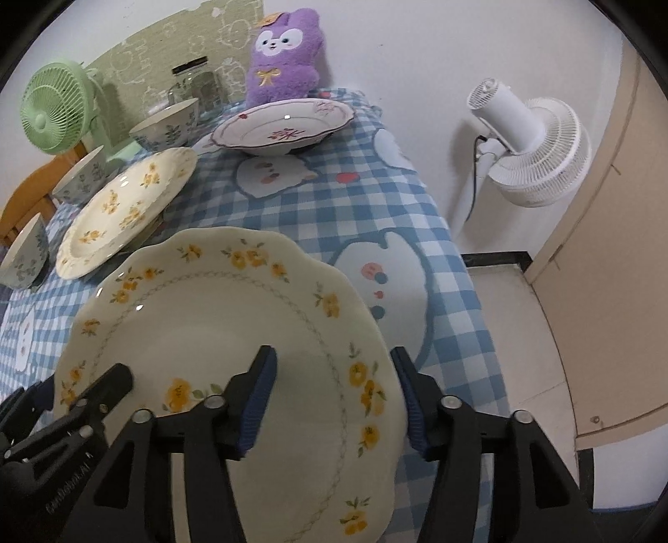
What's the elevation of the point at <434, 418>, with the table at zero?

Its height is 4.9 centimeters.

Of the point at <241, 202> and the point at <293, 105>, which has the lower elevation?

The point at <241, 202> is lower.

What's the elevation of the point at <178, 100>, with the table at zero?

It's 6.8 centimeters up.

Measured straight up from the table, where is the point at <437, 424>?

It's 4.9 centimeters up.

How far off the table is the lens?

The camera is at 13.3 centimeters.

